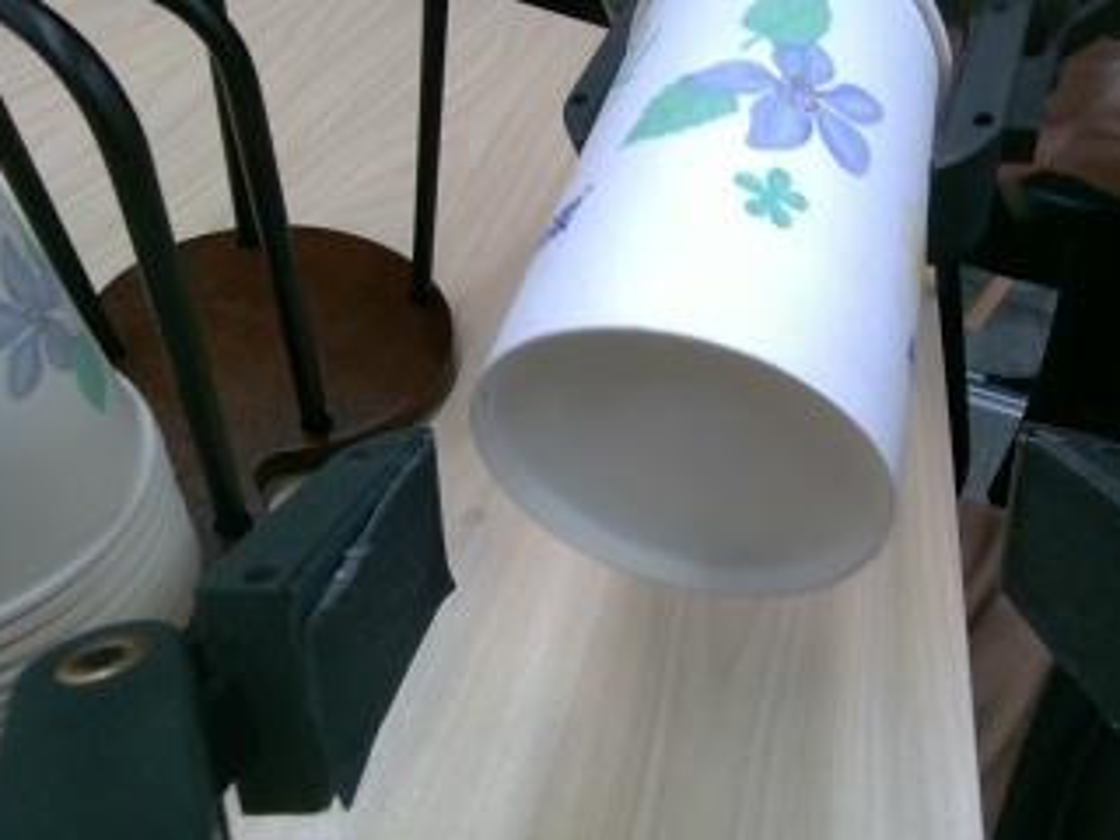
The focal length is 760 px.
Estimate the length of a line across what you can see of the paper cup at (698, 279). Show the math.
True span: about 4.7 cm
Edges: (537, 259), (915, 308)
Span in the image = sqrt((915 - 537)^2 + (308 - 259)^2) = 381 px
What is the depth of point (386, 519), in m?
0.08
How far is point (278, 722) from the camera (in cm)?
6.7
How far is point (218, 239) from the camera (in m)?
0.26
